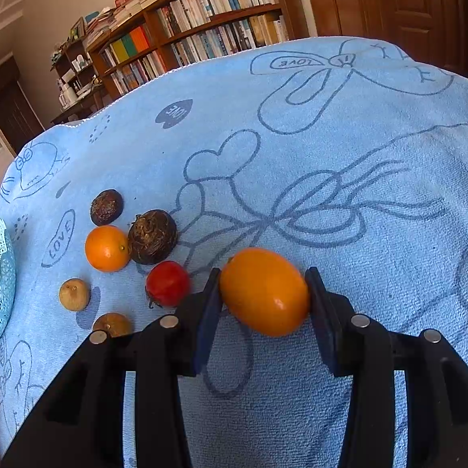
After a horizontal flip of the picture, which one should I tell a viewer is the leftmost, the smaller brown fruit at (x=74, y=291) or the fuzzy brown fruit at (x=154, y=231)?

The fuzzy brown fruit.

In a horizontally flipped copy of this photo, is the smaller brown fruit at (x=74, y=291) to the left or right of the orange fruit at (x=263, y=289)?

Right.

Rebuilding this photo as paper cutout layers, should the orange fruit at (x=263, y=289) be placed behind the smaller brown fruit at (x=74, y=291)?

No.

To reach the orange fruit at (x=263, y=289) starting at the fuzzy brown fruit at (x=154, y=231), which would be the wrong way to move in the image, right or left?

Left.

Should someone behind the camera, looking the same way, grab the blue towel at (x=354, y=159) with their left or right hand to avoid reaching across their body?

Right.

